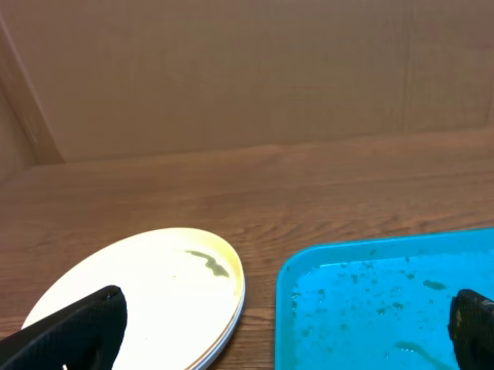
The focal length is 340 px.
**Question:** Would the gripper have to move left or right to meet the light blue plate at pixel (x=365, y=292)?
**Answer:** Going by the photo, right.

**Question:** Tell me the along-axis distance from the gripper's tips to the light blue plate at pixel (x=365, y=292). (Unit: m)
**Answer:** Looks like 0.157 meters.

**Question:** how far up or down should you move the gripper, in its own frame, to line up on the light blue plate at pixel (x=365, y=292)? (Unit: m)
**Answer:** Shift 0.146 meters down.

